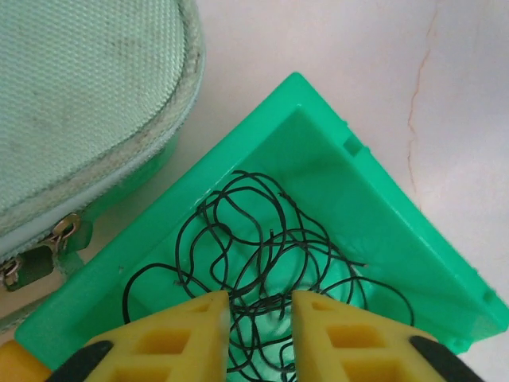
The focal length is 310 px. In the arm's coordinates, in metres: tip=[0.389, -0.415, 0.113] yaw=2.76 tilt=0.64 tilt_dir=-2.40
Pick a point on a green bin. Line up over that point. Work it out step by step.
Green bin: pixel (413, 231)
Spot straight below the gripper: (214, 272)
Gap right in the picture ≈ 0.067 m
Gap up in the picture ≈ 0.021 m
Picture right, in the arm's axes = (cos(yaw), sin(yaw)) = (cos(2.76), sin(2.76)) = (-0.928, 0.372)
Picture up, in the arm's axes = (-sin(yaw), cos(yaw)) = (-0.372, -0.928)
Move = gap right * picture right + gap up * picture up = 0.067 * (-0.928, 0.372) + 0.021 * (-0.372, -0.928) = (-0.070, 0.005) m
Target = tip + move = (0.389, -0.415) + (-0.070, 0.005) = (0.319, -0.410) m
Distance to move = sqrt((-0.070)^2 + 0.005^2) = 0.070 m
Lined up before the move (within 0.02 m)? 0.070 >= 0.02, so no
